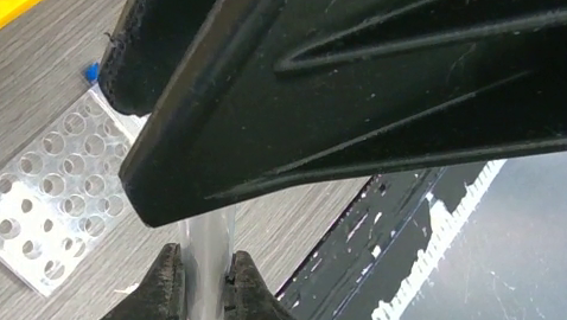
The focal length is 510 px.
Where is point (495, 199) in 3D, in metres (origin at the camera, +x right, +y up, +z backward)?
(0.248, -0.049, -0.645)

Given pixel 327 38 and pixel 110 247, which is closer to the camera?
pixel 327 38

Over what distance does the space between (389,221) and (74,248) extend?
1.048 ft

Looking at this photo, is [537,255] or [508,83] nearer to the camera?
[508,83]

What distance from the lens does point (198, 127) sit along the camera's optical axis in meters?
0.082

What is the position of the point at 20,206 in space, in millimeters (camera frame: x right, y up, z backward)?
(-175, -31, -321)

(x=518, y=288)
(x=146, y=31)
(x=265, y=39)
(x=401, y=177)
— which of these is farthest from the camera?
(x=518, y=288)

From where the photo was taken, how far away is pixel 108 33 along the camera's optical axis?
371 millimetres

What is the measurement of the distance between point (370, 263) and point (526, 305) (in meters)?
0.276

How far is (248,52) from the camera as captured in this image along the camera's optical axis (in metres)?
0.075

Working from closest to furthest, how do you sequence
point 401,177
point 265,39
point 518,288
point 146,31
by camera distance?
1. point 265,39
2. point 146,31
3. point 401,177
4. point 518,288

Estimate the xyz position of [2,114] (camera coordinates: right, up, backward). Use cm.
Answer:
(-18.7, 3.1, -32.2)

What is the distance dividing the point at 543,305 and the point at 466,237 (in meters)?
0.182

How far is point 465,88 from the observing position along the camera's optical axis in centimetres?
9.4

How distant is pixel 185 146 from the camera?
0.273 ft

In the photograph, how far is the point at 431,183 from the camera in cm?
57.6

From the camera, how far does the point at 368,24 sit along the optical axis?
3.08 inches

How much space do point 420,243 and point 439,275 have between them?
48 mm

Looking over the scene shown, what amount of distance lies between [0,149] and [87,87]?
7.6cm

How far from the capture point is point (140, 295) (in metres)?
0.099

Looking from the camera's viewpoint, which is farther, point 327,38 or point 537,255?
point 537,255

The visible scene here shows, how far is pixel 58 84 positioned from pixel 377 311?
36.4 cm

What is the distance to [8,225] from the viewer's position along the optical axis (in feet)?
1.035
